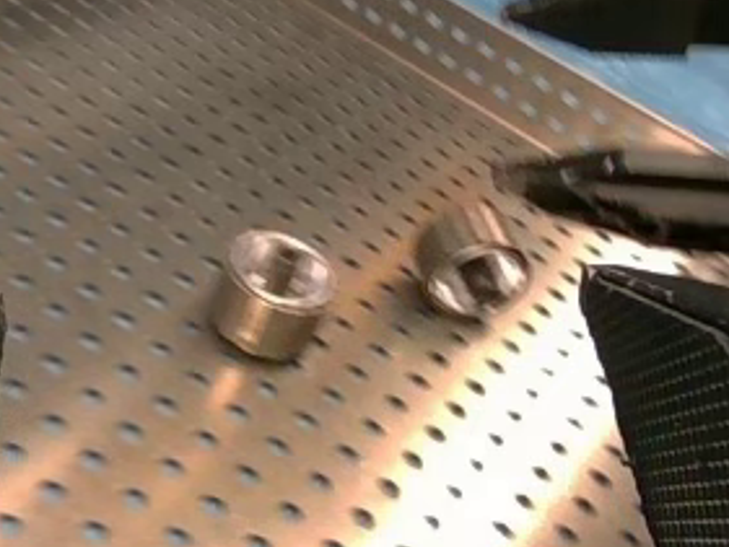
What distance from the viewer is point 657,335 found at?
97 millimetres

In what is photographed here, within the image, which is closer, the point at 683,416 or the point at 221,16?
the point at 683,416

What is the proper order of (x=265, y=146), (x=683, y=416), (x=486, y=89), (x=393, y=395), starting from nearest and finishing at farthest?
(x=683, y=416) < (x=393, y=395) < (x=265, y=146) < (x=486, y=89)

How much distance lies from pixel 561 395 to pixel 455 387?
0.120 feet

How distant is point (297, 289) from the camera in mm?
304

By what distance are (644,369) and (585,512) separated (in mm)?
210

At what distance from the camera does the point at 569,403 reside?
33.3 centimetres

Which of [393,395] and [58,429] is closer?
[58,429]

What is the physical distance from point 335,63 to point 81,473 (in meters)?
0.269

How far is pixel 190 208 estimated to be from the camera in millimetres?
340

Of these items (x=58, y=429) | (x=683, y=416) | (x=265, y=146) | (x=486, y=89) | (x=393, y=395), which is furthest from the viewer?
(x=486, y=89)

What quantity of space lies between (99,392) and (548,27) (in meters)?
0.161

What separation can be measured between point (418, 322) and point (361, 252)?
35 millimetres

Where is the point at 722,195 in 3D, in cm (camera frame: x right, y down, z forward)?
(8.4, -1.9, 25.8)

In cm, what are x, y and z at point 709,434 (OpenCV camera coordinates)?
(2.7, 1.3, 8.9)

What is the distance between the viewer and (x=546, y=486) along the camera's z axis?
0.303m

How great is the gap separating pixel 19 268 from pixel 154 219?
0.179ft

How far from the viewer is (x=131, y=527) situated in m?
0.237

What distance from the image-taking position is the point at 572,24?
0.294 meters

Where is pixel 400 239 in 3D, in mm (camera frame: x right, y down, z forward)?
(12, -12, 372)

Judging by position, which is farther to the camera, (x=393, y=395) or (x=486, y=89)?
(x=486, y=89)

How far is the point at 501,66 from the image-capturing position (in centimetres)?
47.1

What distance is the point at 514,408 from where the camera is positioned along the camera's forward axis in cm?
32.2
